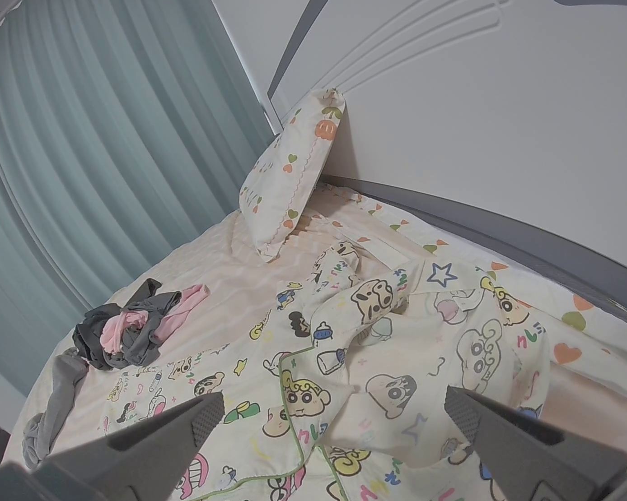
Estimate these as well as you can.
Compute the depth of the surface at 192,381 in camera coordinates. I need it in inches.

10.3

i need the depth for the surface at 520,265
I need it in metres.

0.225

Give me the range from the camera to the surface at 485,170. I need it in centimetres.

23.9

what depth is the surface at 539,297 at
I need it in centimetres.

16.3

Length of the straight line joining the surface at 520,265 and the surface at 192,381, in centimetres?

44.7

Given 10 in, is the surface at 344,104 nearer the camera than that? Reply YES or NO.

NO

